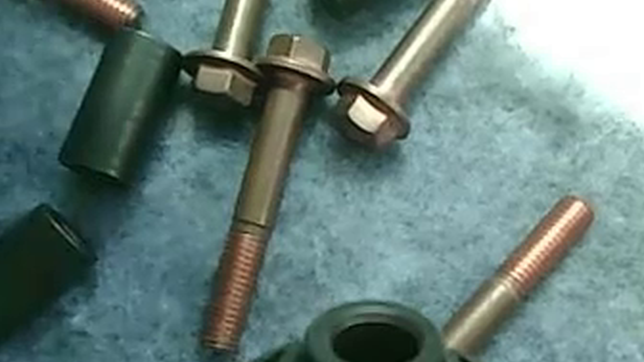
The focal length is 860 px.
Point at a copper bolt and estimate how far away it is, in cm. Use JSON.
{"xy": [294, 66], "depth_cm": 19.6}
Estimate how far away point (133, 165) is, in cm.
19.5
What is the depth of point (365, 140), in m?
0.20
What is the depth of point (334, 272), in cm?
20.3
